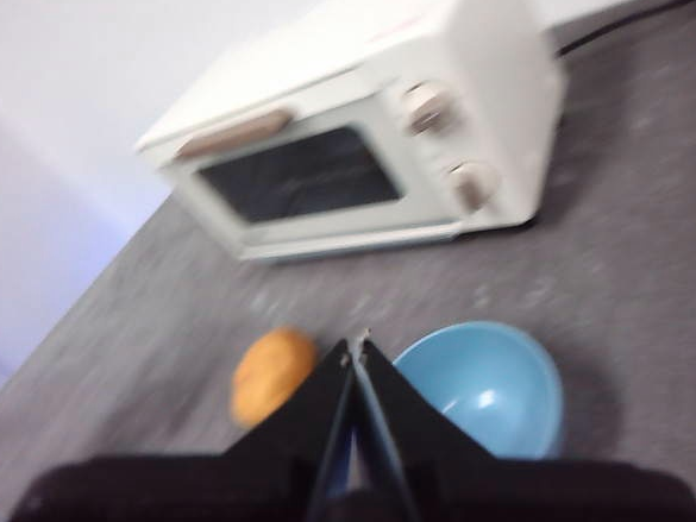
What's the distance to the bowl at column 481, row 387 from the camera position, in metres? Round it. About 0.37 metres.
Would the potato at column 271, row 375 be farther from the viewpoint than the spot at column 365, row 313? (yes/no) No
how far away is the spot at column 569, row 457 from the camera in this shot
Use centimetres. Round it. Approximately 32 centimetres.
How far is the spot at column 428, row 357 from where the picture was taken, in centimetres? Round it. That's 37 centimetres.
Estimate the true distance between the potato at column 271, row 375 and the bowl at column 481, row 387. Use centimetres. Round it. 17 centimetres or so.
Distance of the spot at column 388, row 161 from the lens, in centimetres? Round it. 44 centimetres, roughly.
